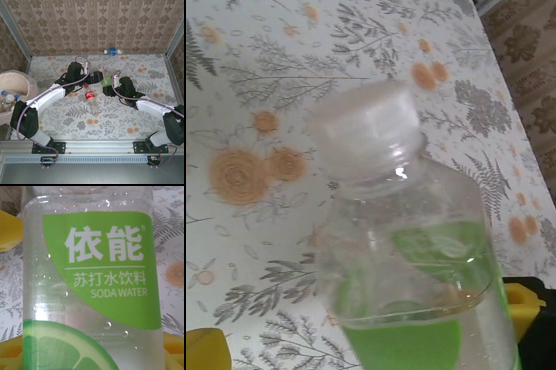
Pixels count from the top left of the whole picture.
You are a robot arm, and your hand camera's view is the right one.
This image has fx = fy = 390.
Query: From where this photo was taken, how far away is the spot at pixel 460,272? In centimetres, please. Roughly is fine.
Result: 11 centimetres
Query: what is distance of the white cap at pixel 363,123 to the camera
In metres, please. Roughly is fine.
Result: 0.10 metres
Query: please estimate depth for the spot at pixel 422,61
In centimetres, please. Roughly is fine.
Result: 51 centimetres
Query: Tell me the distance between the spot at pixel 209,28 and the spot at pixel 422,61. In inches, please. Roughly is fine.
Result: 10 inches
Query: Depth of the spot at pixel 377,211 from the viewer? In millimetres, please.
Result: 112 millimetres
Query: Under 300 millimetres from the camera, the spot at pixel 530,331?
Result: Yes
